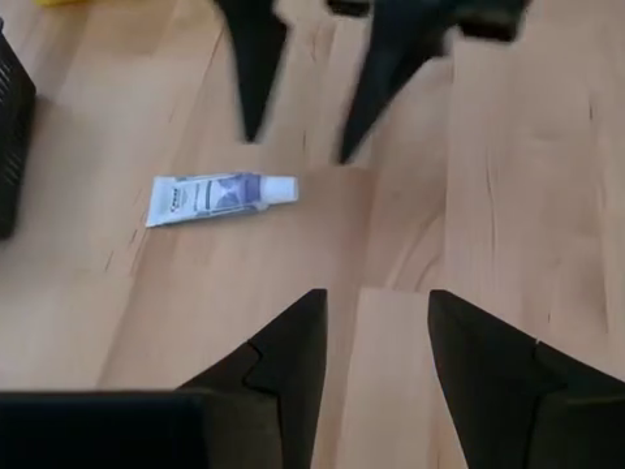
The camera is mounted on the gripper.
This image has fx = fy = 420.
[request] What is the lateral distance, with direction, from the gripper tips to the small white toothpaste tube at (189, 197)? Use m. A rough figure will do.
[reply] Left 0.11m.
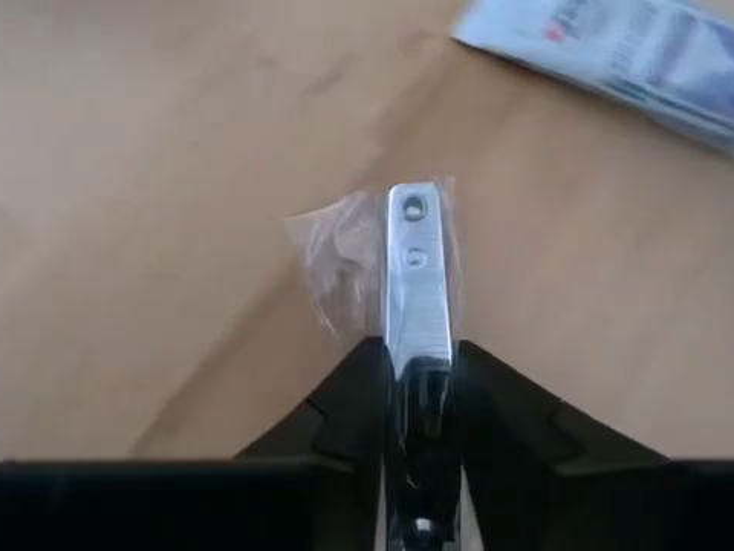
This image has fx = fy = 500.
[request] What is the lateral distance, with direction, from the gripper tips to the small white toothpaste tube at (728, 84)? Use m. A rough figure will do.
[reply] Right 0.07m.
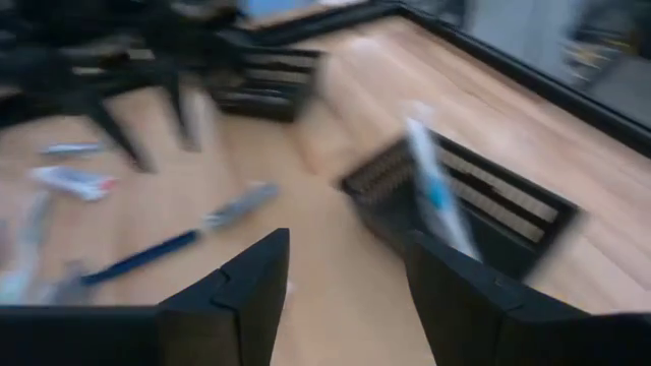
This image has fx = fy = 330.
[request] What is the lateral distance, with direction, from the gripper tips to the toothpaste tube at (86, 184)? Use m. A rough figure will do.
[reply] Left 0.29m.
